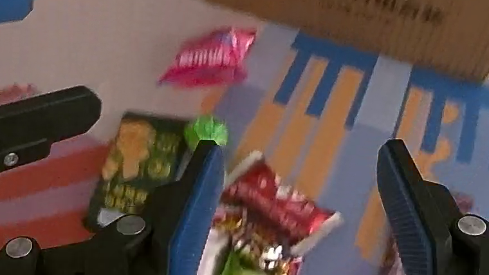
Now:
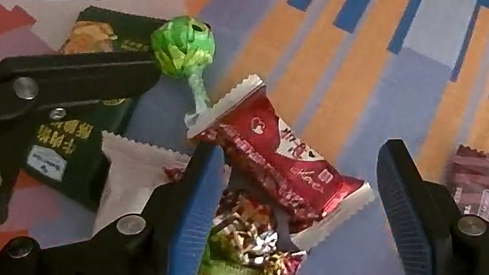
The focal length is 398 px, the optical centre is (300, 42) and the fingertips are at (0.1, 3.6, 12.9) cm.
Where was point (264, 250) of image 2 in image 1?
[274, 257]
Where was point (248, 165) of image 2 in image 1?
[258, 207]
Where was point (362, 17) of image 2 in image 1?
[325, 104]
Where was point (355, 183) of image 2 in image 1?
[329, 212]
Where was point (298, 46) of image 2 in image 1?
[283, 129]
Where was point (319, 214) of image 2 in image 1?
[307, 232]
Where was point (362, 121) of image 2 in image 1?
[330, 175]
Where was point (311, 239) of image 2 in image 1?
[304, 248]
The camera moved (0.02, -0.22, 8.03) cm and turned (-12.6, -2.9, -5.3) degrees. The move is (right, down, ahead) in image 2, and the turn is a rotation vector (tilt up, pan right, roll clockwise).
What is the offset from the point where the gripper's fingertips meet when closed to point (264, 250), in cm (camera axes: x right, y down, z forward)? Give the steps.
In image 1: (274, 257)
Lens distortion: too large to triangulate
Depth ≈ 11.4 cm
Right of the camera ≈ -1.2 cm
Down from the camera ≈ 6.6 cm
Offset = (right, down, depth) − fingertips = (-1.2, 6.6, 11.4) − (0.1, 3.6, 12.9) = (-1.3, 3.0, -1.5) cm
If I closed now, would that point be between the fingertips? no
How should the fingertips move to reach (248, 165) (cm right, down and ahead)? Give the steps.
In image 1: (258, 207)
Lens distortion: too large to triangulate
Depth ≈ 12.7 cm
Right of the camera ≈ -1.7 cm
Down from the camera ≈ 4.1 cm
Offset = (right, down, depth) − fingertips = (-1.7, 4.1, 12.7) − (0.1, 3.6, 12.9) = (-1.8, 0.5, -0.2) cm
If I closed now, would that point be between the fingertips? yes
